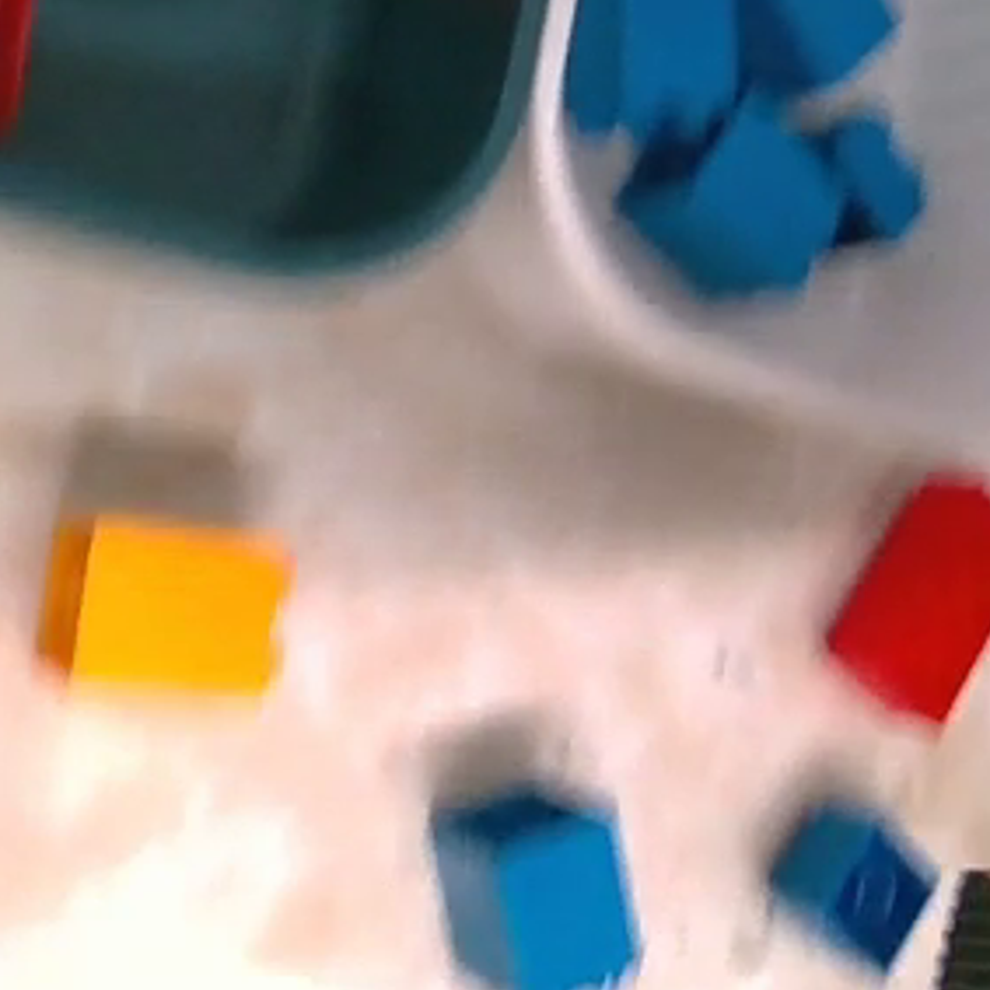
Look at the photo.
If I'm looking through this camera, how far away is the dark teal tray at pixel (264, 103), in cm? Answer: The depth is 30.2 centimetres.
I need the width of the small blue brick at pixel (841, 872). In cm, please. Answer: Around 3.8 centimetres across.
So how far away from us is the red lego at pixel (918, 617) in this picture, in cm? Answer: The camera is 36.4 centimetres from the red lego at pixel (918, 617).
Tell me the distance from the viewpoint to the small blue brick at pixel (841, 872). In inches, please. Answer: The small blue brick at pixel (841, 872) sits about 13.7 inches away.
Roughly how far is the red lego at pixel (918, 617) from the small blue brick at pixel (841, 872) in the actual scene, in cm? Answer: It comes to 7.0 centimetres.
